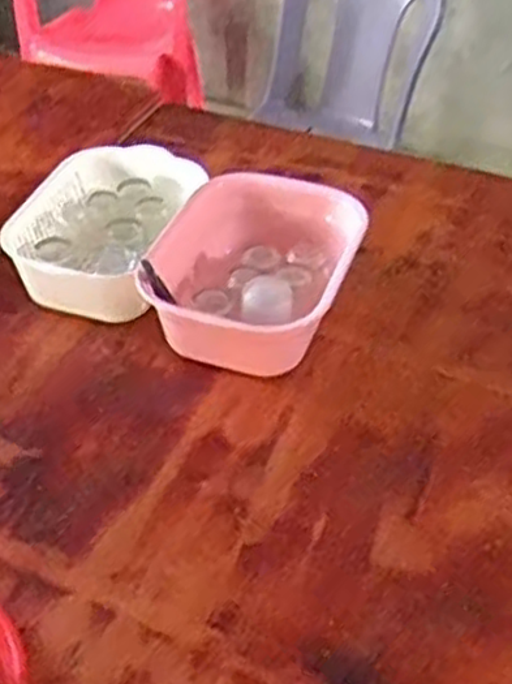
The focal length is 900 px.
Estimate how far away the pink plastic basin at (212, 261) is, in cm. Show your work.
Edges: (288, 177), (198, 362)
Actual span ~ 25.6 cm
Apparent span = sqrt((288 - 198)**2 + (362 - 177)**2) = 206 px
Depth = focal length * actual span / apparent span = 900 * 25.6 / 206 = 111.8 cm
